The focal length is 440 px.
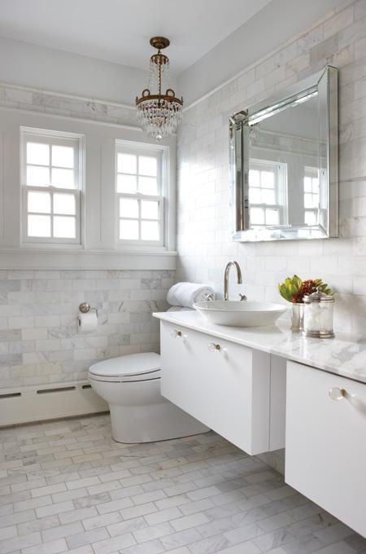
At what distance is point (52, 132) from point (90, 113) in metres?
0.32

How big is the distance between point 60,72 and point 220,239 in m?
1.67

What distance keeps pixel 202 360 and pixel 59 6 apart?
2.26 meters

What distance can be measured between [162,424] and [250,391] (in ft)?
4.07

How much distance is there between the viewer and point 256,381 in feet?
5.78

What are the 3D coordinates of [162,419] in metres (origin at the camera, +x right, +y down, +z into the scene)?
(-0.13, 0.92, 2.83)

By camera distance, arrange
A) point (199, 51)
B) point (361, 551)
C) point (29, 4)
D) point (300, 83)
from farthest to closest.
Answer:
point (199, 51), point (29, 4), point (300, 83), point (361, 551)

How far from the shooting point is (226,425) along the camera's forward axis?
1.94 meters

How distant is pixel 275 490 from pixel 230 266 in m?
1.27

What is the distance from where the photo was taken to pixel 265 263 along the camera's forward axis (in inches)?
99.0

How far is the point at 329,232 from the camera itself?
6.59 feet

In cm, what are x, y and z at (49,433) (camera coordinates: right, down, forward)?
(-90, 105, 294)

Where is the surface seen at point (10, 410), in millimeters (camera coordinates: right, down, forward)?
(-1198, 922, 3027)

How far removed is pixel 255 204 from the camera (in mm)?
2592

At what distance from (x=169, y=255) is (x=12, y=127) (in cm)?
146

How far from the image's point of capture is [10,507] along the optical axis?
207 centimetres

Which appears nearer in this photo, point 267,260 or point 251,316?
point 251,316

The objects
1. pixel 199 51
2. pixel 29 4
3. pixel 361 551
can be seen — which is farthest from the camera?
pixel 199 51

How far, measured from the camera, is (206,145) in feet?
10.3

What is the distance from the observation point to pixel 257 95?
2.58 m

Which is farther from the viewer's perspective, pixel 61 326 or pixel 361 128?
pixel 61 326

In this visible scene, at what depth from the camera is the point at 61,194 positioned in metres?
3.23
